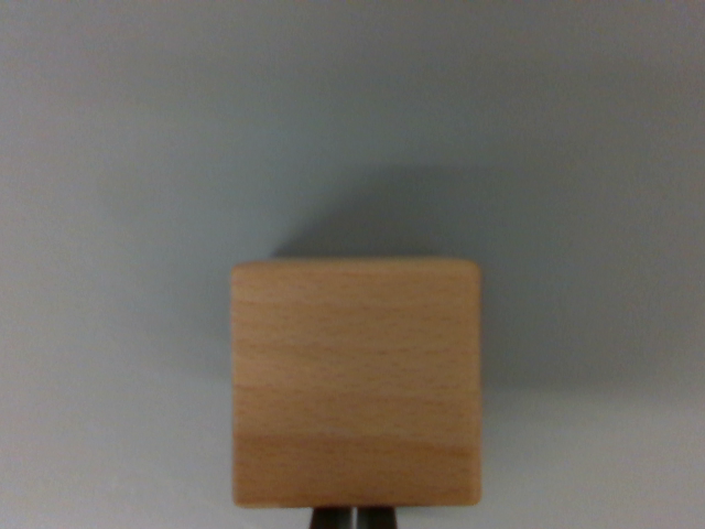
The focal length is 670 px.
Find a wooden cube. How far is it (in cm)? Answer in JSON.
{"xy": [356, 352], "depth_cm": 11.7}
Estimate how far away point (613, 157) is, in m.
0.16
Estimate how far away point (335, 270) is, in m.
0.12
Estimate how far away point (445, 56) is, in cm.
15.7
